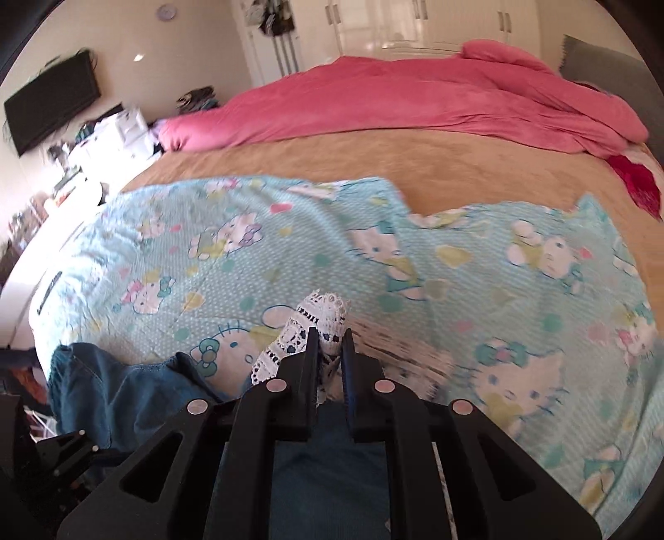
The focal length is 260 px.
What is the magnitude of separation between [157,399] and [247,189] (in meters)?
0.358

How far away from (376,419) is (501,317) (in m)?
0.190

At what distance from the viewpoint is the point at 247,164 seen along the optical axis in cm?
50.8

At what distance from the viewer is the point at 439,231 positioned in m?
0.269

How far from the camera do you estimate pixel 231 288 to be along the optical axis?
27.2 cm

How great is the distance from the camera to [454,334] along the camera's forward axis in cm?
19.1

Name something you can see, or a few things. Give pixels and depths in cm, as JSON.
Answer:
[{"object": "cartoon-cat sheet", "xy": [477, 283], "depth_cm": 21.9}, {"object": "tan bedcover", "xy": [373, 162], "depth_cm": 41.3}]

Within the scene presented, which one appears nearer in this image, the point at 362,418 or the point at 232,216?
the point at 362,418

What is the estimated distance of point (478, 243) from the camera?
24.7 cm

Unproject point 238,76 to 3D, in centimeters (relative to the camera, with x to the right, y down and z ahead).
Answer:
(-111.5, -239.7, 227.1)

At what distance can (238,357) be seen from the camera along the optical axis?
214 millimetres

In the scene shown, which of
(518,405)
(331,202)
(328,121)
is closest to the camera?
(518,405)

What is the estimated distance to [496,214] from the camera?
26.1 centimetres

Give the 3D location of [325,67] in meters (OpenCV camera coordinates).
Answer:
(-0.014, -0.805, 0.760)

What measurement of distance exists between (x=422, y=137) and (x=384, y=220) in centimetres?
31.8

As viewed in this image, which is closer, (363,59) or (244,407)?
(244,407)

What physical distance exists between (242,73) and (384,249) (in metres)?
3.410

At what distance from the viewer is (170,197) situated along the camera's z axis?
48.9cm
